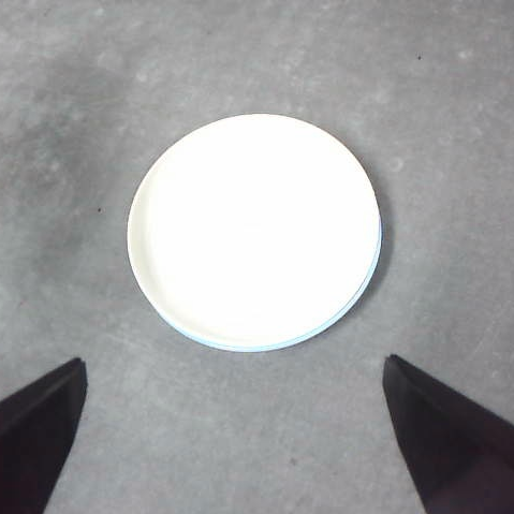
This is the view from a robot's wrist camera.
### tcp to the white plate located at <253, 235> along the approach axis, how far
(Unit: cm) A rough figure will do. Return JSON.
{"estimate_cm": 29}

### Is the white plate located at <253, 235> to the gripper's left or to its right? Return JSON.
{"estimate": "right"}

